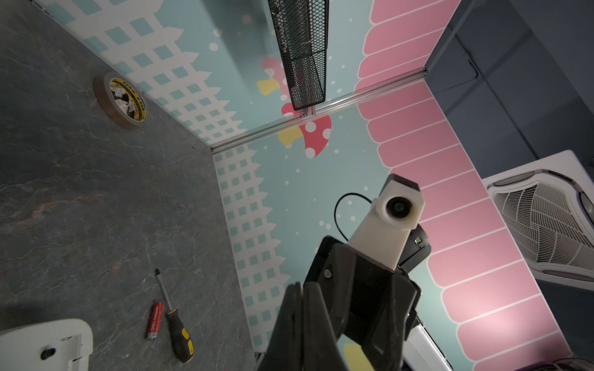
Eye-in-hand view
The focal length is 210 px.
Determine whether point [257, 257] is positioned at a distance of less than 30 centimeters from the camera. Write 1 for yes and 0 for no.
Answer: 0
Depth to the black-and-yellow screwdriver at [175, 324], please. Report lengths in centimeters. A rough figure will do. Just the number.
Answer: 36
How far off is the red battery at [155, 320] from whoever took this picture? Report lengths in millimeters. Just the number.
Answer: 331
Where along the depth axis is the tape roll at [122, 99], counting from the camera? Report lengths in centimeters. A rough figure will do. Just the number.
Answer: 41
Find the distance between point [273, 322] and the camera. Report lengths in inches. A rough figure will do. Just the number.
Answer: 28
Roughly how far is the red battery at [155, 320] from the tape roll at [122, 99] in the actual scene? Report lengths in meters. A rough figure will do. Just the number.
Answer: 0.39
